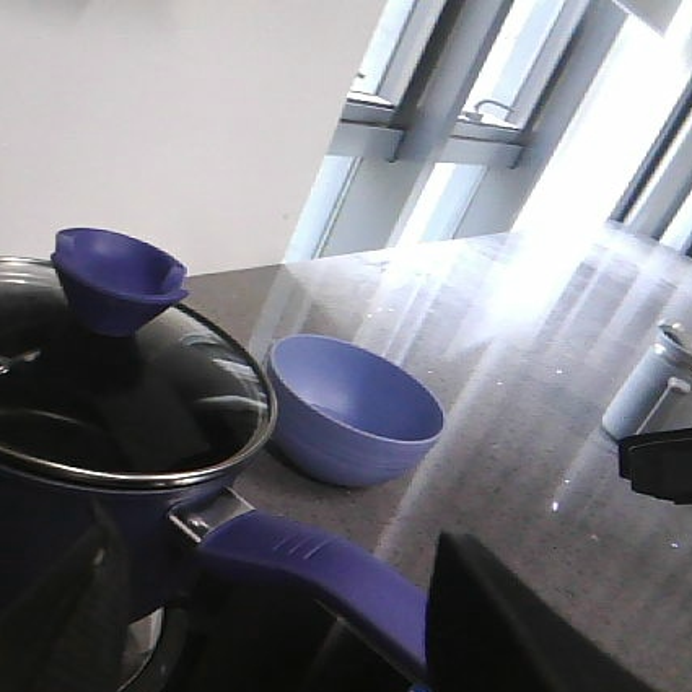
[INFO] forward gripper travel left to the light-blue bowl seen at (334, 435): 41 centimetres
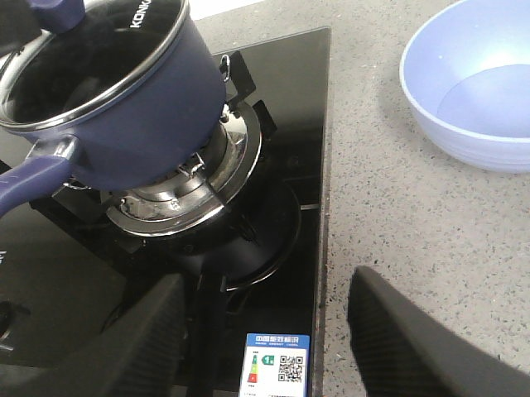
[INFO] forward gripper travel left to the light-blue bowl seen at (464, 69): 24 centimetres
